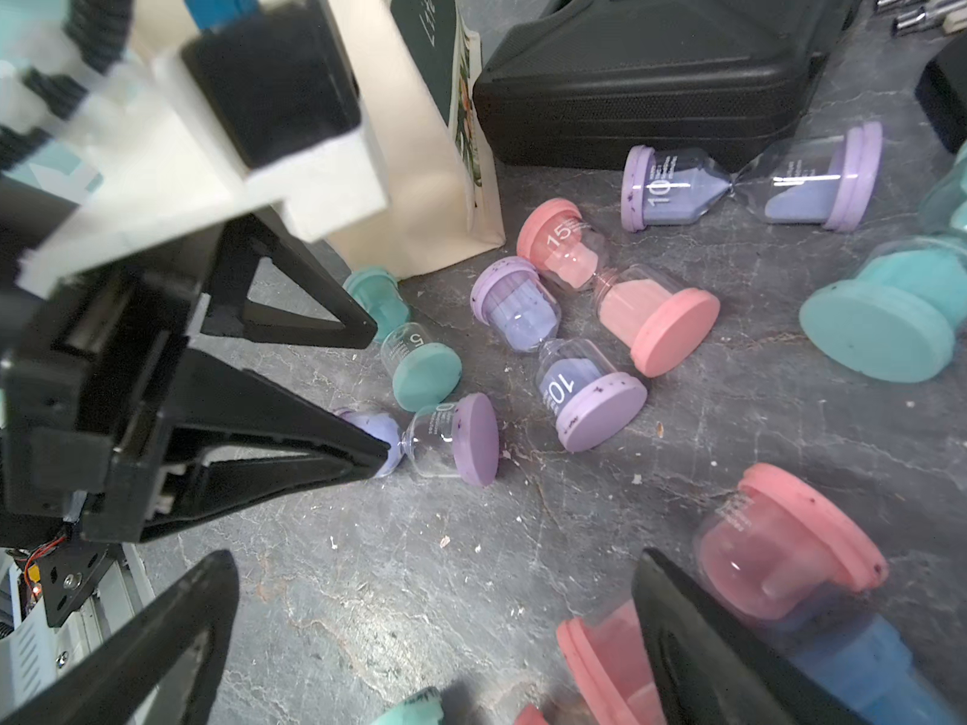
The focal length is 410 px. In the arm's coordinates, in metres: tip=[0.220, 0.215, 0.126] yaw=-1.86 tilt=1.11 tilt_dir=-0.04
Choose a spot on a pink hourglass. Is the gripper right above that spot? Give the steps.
Pink hourglass: at (783, 553)
Going straight down, the gripper lands at: (554, 611)
Gap right in the image: about 0.085 m
Gap up in the image: about 0.014 m
Image right, in the arm's axes = (cos(yaw), sin(yaw)) = (cos(-1.86), sin(-1.86)) = (-0.285, -0.958)
Image up, in the arm's axes = (-sin(yaw), cos(yaw)) = (0.958, -0.285)
Move = gap right * image right + gap up * image up = 0.085 * (-0.285, -0.958) + 0.014 * (0.958, -0.285) = (-0.011, -0.085) m
New position = tip + move = (0.220, 0.215) + (-0.011, -0.085) = (0.209, 0.130) m
Length of the move = sqrt((-0.011)^2 + (-0.085)^2) = 0.086 m
Lined up (within 0.02 m)? 0.086 >= 0.02, so no
